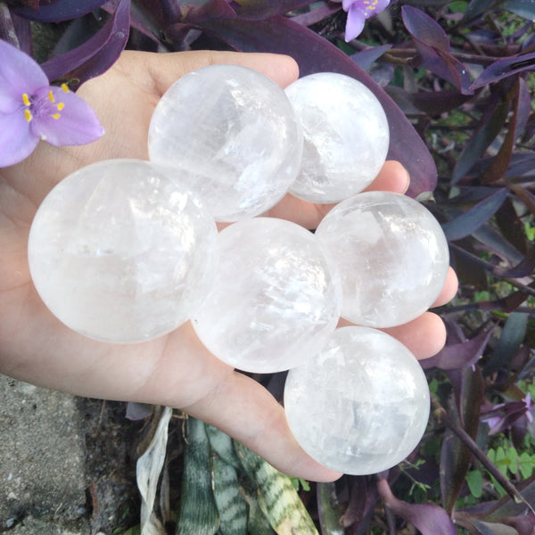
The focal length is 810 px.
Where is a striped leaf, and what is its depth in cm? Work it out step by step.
Position in the image: (276, 496)
Edges: (234, 440), (304, 534)
Apparent size = sqrt((304 - 234)^2 + (534 - 440)^2) = 117 px
True size ≈ 3.9 cm
Depth = focal length * true size / apparent size = 810 * 3.9 / 117 = 27.0 cm
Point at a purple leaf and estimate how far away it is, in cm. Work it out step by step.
Position in the image: (332, 61)
Edges: (209, 20), (435, 167)
Apparent size = sqrt((435 - 209)^2 + (167 - 20)^2) = 270 px
True size ≈ 8.7 cm
Depth = focal length * true size / apparent size = 810 * 8.7 / 270 = 26.1 cm
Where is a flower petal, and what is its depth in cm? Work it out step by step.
Position in the image: (64, 118)
Edges: (34, 102), (100, 136)
Apparent size = sqrt((100 - 34)^2 + (136 - 102)^2) = 74 px
True size ≈ 1.9 cm
Depth = focal length * true size / apparent size = 810 * 1.9 / 74 = 20.8 cm
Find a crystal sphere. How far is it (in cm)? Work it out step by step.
Position in the image: (122, 252)
Edges: (33, 222), (209, 281)
Apparent size = sqrt((209 - 33)^2 + (281 - 222)^2) = 186 px
True size ≈ 4.7 cm
Depth = focal length * true size / apparent size = 810 * 4.7 / 186 = 20.5 cm
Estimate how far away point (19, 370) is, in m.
0.225
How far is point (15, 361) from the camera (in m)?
0.222
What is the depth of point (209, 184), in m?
0.226
